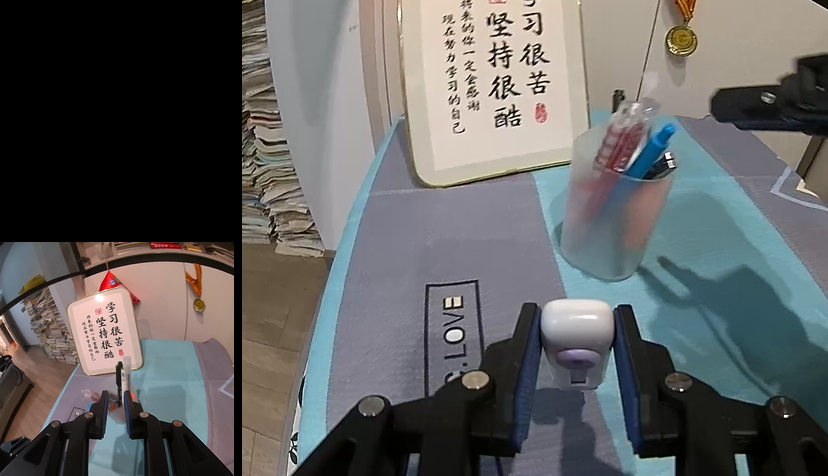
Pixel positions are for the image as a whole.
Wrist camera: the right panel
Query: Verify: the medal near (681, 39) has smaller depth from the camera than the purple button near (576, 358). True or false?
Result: false
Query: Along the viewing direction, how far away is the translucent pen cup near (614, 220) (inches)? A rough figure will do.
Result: 9 in
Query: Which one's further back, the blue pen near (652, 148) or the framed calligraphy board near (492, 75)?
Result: the framed calligraphy board
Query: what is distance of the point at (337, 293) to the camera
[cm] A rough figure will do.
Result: 23 cm
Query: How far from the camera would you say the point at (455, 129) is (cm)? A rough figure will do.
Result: 31 cm
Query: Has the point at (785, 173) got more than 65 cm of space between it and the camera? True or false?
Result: false
